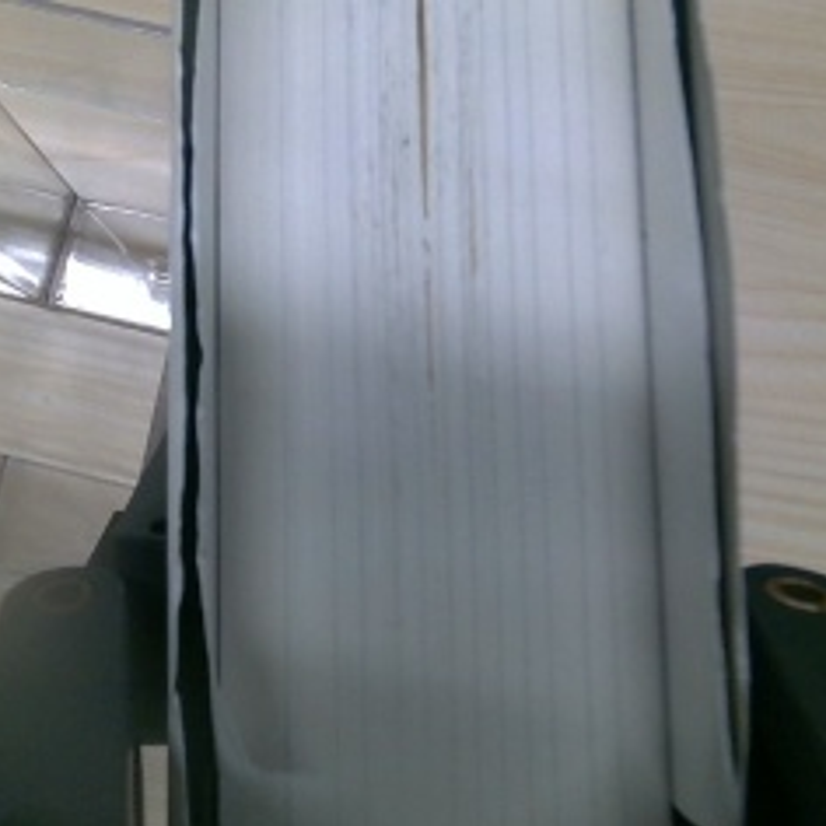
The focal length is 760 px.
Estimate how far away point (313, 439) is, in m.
0.066
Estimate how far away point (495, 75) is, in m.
0.067
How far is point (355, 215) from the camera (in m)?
0.066
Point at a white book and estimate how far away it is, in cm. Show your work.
Position in the image: (453, 393)
Edge pixels: (173, 420), (715, 420)
Span in pixels = 715 - 173 = 542 px
Physical span ≈ 4.6 cm
Depth = focal length · physical span / span in pixels = 760 · 4.6 / 542 = 6.5 cm
